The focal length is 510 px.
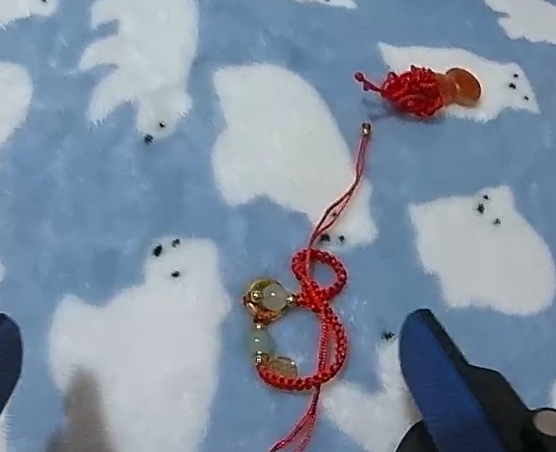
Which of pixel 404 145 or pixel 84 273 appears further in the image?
pixel 404 145

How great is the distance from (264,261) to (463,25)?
160 mm

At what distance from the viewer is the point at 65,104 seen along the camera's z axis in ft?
0.570

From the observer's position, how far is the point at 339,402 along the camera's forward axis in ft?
0.473

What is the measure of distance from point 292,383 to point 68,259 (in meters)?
0.078

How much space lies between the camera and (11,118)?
0.550 ft

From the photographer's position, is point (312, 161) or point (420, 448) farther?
point (312, 161)

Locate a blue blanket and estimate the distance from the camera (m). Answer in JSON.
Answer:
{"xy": [61, 183], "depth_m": 0.160}

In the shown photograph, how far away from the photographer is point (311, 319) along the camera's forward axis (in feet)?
0.506

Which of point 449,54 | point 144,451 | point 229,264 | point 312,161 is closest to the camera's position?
point 144,451

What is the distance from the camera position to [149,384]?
0.453ft

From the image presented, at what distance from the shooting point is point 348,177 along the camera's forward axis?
179mm

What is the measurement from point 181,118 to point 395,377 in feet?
0.376

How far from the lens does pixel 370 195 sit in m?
0.176

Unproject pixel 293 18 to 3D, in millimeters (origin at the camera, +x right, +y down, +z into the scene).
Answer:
(8, -90, 210)

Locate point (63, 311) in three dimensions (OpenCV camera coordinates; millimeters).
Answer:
(-64, 27, 142)

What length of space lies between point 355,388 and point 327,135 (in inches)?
3.56

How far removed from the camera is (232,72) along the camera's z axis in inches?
7.55
